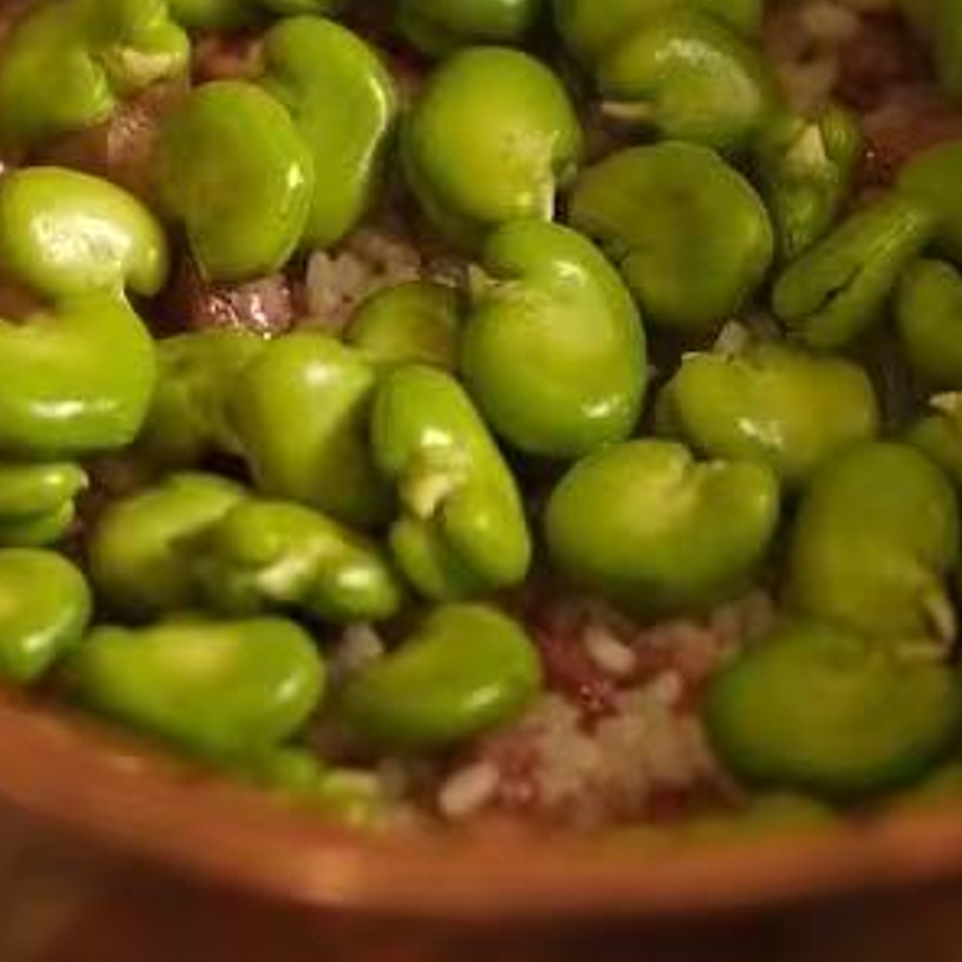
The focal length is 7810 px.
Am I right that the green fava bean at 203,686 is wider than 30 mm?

no

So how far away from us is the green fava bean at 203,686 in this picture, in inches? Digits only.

29.2

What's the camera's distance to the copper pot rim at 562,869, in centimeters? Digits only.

67.2

